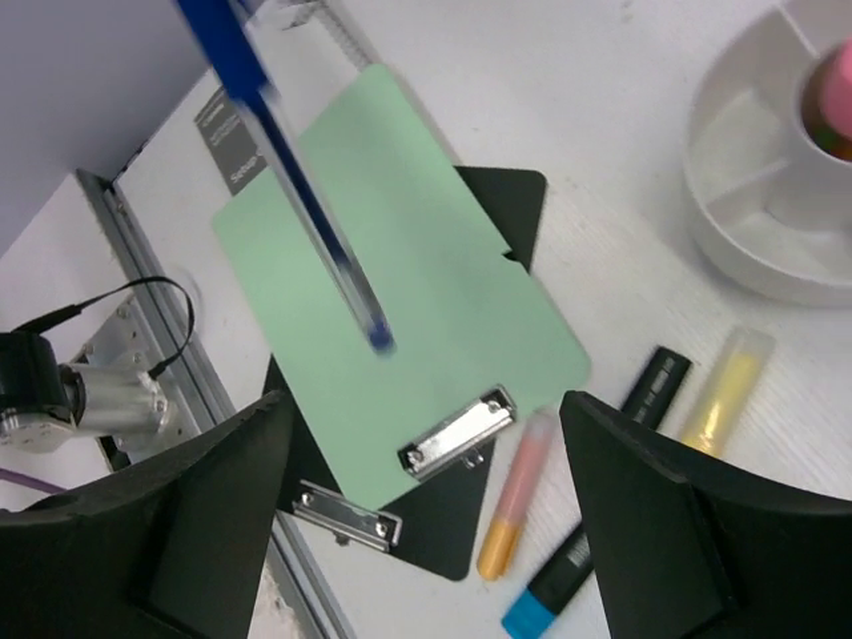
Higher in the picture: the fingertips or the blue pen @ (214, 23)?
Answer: the blue pen @ (214, 23)
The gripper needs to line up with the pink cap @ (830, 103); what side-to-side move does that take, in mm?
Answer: 162 millimetres right
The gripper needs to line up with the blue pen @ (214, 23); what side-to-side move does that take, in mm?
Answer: 43 millimetres left
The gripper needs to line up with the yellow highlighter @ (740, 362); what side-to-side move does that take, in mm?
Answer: 188 millimetres right
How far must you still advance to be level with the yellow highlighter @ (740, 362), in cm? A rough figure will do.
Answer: about 11 centimetres
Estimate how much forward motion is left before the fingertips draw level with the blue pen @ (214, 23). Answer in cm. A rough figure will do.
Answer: about 4 centimetres
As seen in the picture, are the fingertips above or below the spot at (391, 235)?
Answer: below
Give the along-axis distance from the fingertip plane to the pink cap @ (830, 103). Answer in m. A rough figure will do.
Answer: about 0.12 metres
